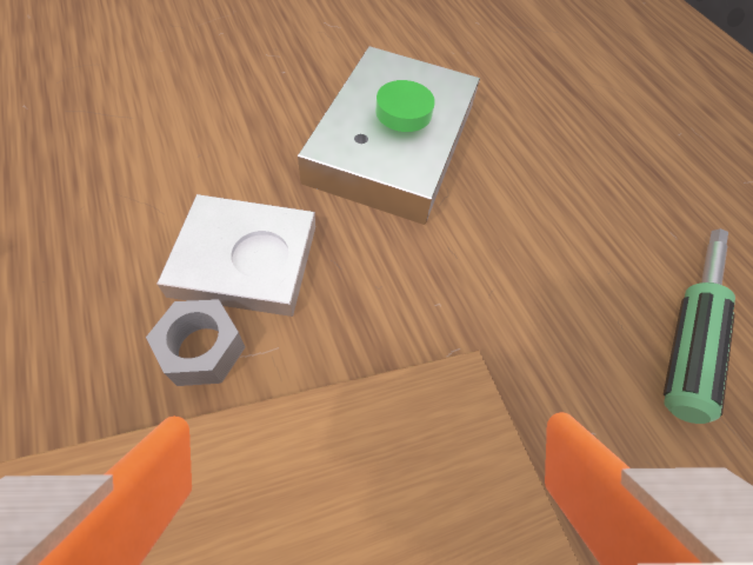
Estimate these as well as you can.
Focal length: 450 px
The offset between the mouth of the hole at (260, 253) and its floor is 0.3 cm.
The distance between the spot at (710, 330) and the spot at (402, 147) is 17.0 cm.
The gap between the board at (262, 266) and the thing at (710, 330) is 16.8 cm.
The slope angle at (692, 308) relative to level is 69 degrees.
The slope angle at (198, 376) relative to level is 88 degrees.
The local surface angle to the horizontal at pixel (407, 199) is 90 degrees.
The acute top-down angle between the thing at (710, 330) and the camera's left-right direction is 62 degrees.
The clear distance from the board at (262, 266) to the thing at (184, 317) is 0.5 cm.
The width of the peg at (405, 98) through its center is 3.3 cm.
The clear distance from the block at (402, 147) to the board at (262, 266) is 2.4 cm.
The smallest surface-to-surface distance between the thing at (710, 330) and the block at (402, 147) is 13.1 cm.
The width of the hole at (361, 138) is 0.8 cm.
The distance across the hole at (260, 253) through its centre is 2.7 cm.
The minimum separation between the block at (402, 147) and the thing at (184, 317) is 8.8 cm.
